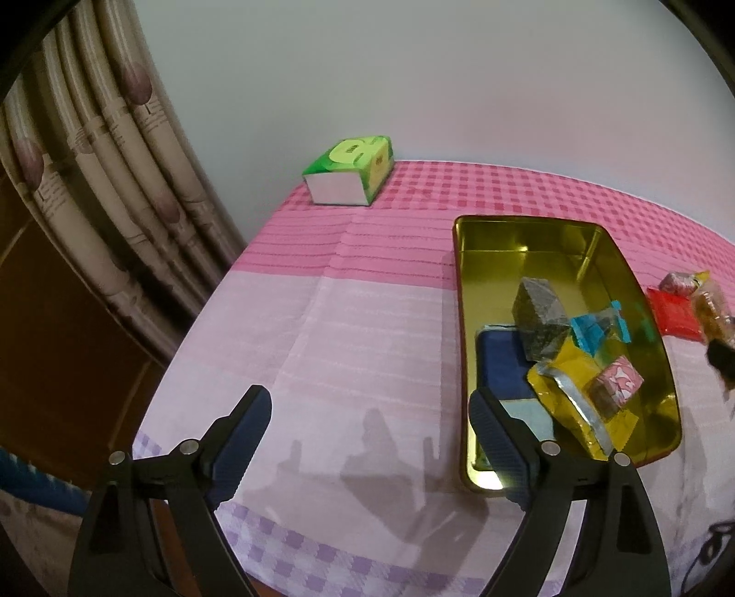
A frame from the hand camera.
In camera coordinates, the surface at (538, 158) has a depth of 355mm.
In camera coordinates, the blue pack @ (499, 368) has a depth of 184mm.
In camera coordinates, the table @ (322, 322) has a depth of 262mm.
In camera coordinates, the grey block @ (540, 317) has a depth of 160mm.
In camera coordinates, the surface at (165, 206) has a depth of 534mm.
